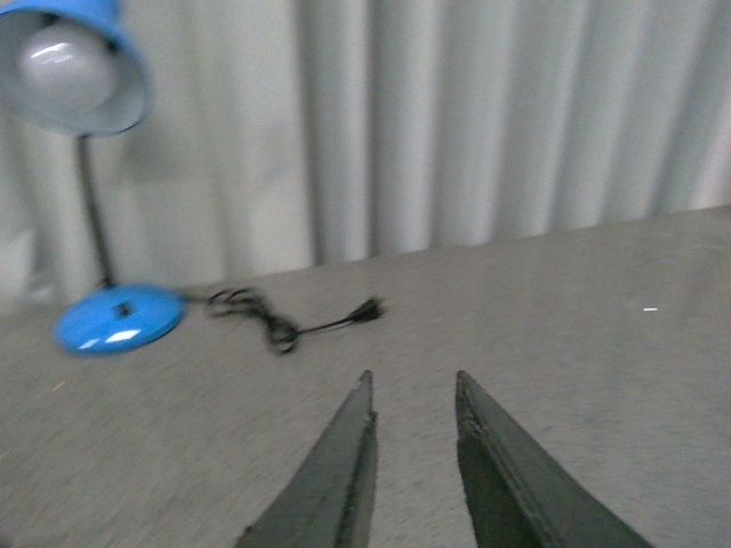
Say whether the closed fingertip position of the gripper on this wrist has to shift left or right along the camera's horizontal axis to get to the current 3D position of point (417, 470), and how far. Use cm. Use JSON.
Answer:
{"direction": "right", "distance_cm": 3.2}

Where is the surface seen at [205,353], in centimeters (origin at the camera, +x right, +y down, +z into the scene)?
(-17.8, 8.2, 50.1)

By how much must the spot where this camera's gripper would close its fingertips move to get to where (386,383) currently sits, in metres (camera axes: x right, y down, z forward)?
(0.013, 0.081, 0.353)

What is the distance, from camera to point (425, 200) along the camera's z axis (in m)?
0.73

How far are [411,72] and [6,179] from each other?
518mm

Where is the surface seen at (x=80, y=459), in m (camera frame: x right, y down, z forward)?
(-0.232, 0.147, 0.366)

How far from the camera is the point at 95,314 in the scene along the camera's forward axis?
520 millimetres

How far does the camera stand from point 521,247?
785 millimetres

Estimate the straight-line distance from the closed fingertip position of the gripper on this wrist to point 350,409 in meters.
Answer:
0.02

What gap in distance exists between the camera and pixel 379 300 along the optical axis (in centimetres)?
60.9

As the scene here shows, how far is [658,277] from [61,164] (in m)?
0.81

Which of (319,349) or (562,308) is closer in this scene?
(319,349)

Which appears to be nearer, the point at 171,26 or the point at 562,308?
the point at 171,26

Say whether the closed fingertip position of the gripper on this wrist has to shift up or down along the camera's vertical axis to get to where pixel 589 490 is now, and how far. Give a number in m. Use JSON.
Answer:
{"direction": "down", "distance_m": 0.136}

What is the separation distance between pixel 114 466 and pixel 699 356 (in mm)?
579

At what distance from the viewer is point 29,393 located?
44.1 centimetres

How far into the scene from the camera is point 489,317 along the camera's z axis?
0.57 m

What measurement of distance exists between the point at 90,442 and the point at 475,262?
56.2 cm

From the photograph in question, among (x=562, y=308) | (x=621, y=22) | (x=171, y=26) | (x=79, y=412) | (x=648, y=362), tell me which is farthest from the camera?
(x=621, y=22)

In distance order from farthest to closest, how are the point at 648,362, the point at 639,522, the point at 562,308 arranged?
the point at 562,308, the point at 648,362, the point at 639,522

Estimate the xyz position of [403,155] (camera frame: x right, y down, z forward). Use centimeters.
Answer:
(5.8, -18.9, 69.4)

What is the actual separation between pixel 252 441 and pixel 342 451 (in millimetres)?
341

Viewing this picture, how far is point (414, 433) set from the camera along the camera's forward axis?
391 millimetres

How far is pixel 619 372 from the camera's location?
464 millimetres

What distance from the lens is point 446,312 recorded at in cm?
58.2

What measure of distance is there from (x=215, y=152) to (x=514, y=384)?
0.46 m

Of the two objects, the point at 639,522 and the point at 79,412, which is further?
the point at 79,412
